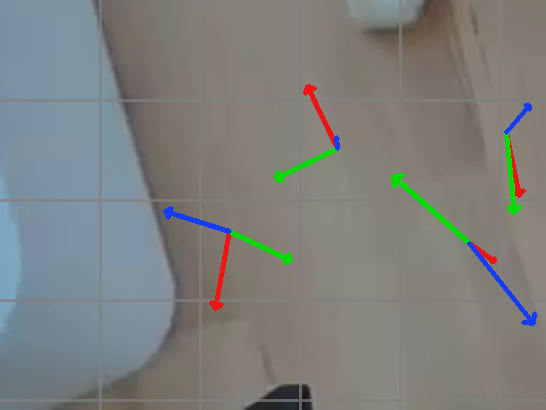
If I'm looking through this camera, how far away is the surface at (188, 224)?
About 0.294 m

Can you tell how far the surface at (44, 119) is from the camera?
About 0.261 m

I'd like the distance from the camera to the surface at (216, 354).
About 0.277 m

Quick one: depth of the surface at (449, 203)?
About 0.253 m

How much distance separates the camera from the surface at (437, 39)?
About 0.269 m

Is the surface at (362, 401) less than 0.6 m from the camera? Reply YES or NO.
YES

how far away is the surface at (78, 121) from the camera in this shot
About 0.280 m

